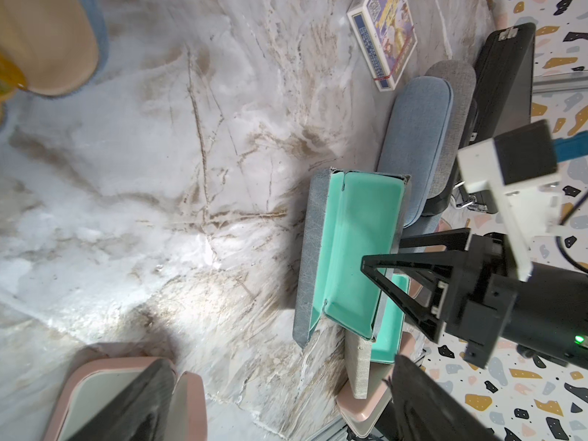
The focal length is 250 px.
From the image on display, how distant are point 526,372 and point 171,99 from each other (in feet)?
2.99

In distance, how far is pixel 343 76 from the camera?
243 mm

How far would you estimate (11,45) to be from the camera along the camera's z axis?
3.71 inches

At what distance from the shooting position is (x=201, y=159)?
0.17m

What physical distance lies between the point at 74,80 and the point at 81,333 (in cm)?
13.4

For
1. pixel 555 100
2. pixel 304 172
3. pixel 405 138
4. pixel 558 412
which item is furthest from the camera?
pixel 555 100

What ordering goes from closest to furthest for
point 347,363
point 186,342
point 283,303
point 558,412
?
point 186,342 → point 283,303 → point 347,363 → point 558,412

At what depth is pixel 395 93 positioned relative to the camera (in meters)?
0.31

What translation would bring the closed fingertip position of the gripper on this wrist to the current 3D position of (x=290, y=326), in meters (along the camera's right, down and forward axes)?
(0.000, 0.062, 0.189)

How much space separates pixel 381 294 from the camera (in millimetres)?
237

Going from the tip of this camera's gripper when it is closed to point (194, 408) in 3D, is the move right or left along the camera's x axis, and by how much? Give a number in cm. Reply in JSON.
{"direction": "left", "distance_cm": 5.8}

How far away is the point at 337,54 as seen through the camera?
231mm

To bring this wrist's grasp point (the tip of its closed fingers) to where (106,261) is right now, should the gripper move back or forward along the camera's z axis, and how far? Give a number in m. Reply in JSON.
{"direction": "forward", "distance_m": 0.050}

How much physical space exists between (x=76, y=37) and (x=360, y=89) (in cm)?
23.8

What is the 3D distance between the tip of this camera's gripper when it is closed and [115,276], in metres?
0.12

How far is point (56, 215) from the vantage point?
0.406 feet

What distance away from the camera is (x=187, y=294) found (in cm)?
18.6

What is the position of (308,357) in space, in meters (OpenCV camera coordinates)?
(0.019, 0.171, 0.327)

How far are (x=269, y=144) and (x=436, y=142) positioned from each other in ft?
0.65

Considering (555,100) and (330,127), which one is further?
(555,100)

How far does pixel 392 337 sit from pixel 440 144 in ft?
0.85

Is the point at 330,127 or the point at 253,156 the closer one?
the point at 253,156

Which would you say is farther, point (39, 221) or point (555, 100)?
point (555, 100)

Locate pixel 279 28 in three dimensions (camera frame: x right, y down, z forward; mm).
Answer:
(-11, -132, 186)

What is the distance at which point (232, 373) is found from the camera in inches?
9.37

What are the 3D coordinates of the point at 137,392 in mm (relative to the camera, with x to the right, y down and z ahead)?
(-48, 49, 72)

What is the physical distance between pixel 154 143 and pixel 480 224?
83.8 cm
